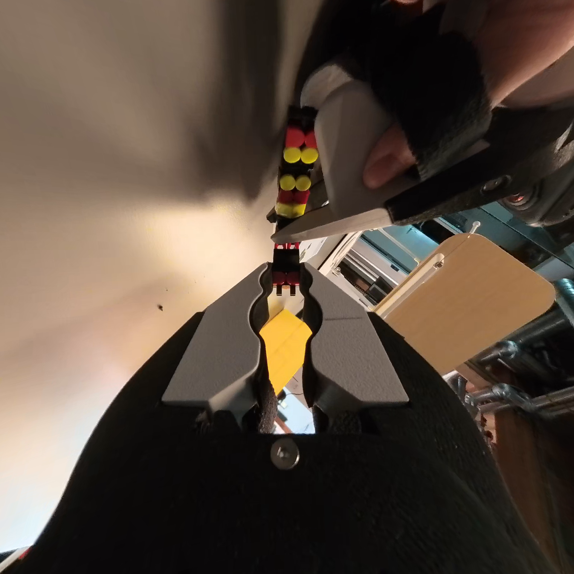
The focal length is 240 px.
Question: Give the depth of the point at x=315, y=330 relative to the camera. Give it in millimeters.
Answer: 101

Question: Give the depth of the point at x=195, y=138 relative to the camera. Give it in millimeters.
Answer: 86

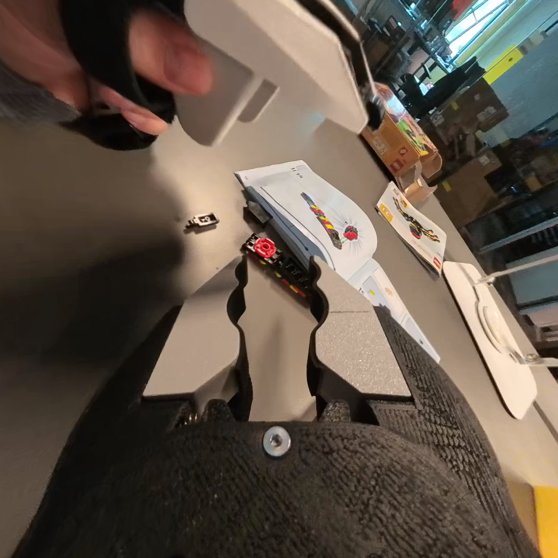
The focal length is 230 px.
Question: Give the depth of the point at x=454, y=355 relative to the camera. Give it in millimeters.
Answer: 282

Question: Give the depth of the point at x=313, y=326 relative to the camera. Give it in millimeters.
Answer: 181

